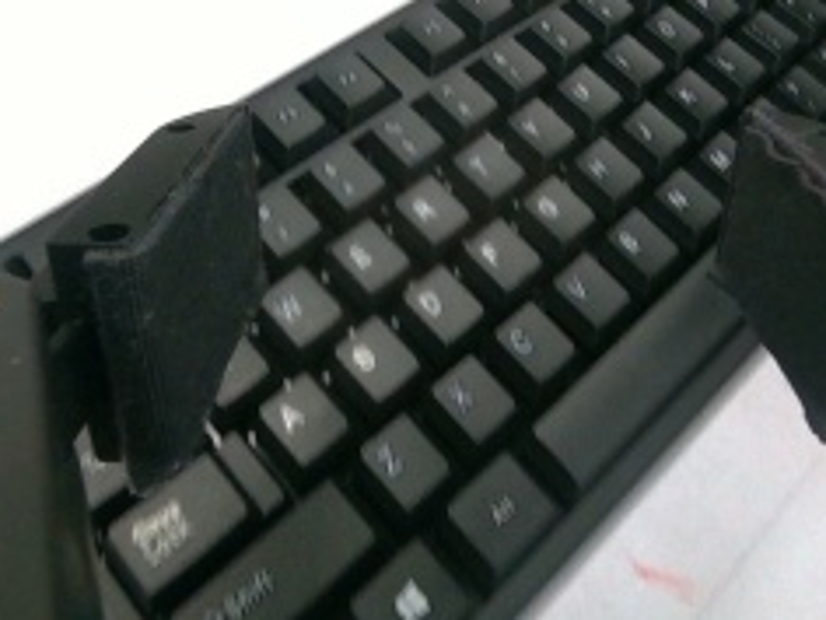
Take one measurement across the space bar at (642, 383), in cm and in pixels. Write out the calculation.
True size: about 1.6 cm
Edges: (609, 350), (663, 404)
Size in pixels = sqrt((663 - 609)^2 + (404 - 350)^2) = 76 px
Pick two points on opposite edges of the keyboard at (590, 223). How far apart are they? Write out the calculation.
True size: about 12.4 cm
Edges: (372, 30), (744, 360)
Size in pixels = sqrt((744 - 372)^2 + (360 - 30)^2) = 497 px
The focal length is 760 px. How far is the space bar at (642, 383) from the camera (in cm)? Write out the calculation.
Depth = focal length * true size / size in pixels = 760 * 1.6 / 76 = 16.0 cm
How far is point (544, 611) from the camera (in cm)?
15.3
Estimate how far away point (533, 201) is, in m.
0.179
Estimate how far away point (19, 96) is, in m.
0.202
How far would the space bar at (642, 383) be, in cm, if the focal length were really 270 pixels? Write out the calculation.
Depth = focal length * true size / size in pixels = 270 * 1.6 / 76 = 5.7 cm
